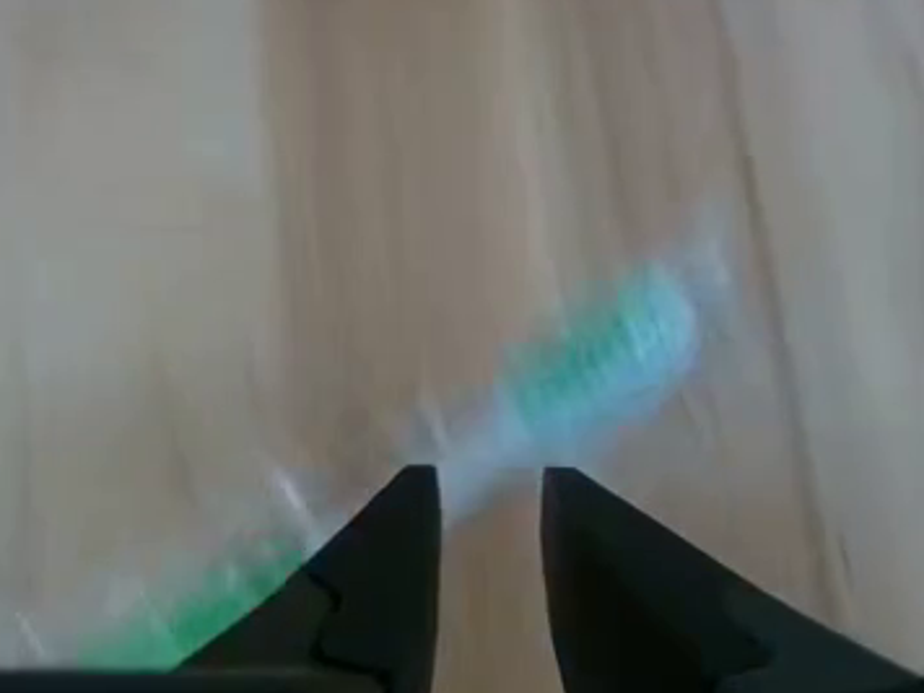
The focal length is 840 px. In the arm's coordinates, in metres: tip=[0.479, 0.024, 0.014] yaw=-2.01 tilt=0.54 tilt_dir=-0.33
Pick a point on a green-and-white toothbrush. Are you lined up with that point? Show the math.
Green-and-white toothbrush: at (580, 359)
Spot straight below the gripper: (487, 500)
Error right in the image ≈ 0.015 m
Error up in the image ≈ 0.022 m
Image right, in the arm's axes = (cos(yaw), sin(yaw)) = (cos(-2.01), sin(-2.01)) = (-0.425, -0.905)
Image up, in the arm's axes = (-sin(yaw), cos(yaw)) = (0.905, -0.425)
Move = error right · image right + error up · image up = 0.015 · (-0.425, -0.905) + 0.022 · (0.905, -0.425) = (0.014, -0.023) m
Target = tip + move = (0.479, 0.024) + (0.014, -0.023) = (0.493, 0.001) m
Length of the move = √(0.014² + (-0.023)²) = 0.027 m
Lined up (within 0.02 m)? 0.027 ≥ 0.02, so no
